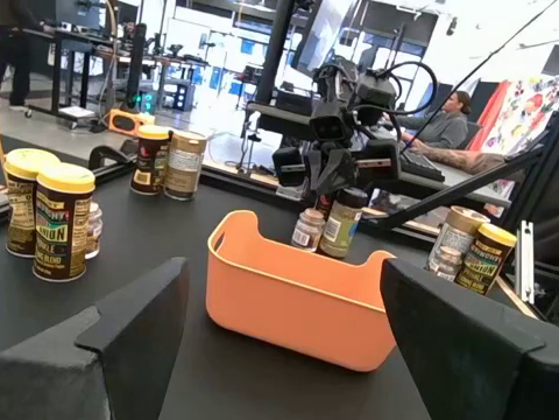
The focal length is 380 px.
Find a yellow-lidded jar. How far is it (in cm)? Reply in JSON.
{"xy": [65, 180], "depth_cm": 34.2}
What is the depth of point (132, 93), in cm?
433.0
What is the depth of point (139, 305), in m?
0.07
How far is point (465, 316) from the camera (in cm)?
7.0
